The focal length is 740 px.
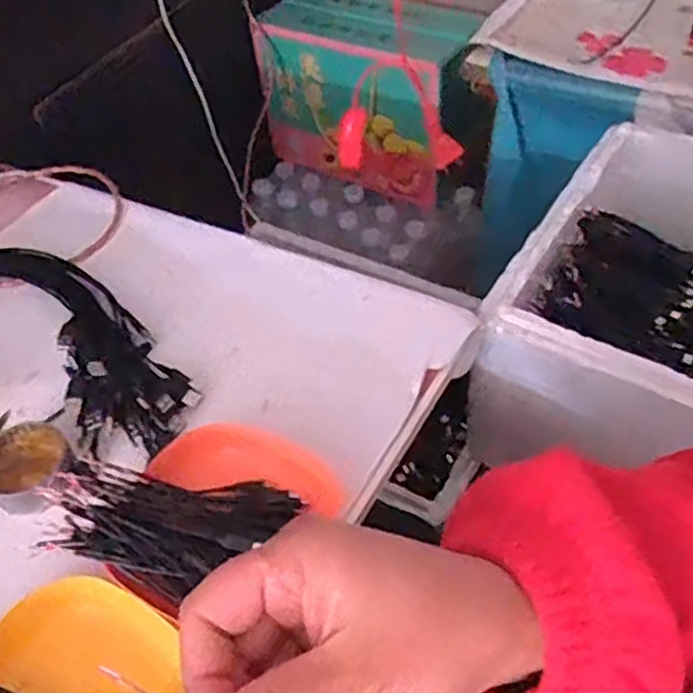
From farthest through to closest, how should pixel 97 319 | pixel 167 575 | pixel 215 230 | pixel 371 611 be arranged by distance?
pixel 215 230 → pixel 97 319 → pixel 167 575 → pixel 371 611

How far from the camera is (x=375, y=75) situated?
3.361 feet

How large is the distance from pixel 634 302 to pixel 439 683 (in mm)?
515

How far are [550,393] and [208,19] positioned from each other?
704 mm

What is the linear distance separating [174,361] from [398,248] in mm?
604

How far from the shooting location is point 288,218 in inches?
45.94

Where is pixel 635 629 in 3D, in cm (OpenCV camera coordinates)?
(9.6, 9.4, 24.6)

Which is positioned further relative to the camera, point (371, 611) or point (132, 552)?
point (132, 552)

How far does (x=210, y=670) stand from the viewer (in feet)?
0.778

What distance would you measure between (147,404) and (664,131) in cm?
60.1

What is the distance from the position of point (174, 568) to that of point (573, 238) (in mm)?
469

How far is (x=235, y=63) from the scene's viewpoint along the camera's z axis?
111.1 centimetres

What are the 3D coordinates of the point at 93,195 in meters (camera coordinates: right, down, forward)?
(-0.268, -0.159, 0.787)

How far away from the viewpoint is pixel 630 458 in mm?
661

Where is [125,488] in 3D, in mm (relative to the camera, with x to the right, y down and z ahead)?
(-148, 95, 492)

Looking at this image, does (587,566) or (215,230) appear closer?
(587,566)

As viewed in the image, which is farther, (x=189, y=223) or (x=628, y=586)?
(x=189, y=223)

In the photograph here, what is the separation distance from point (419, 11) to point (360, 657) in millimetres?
1052

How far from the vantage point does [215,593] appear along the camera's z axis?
9.58 inches

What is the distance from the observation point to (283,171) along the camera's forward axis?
1.261 m

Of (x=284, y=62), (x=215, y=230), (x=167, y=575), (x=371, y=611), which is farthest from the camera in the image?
(x=284, y=62)

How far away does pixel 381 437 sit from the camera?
1.780 feet

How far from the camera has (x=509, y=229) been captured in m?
1.059
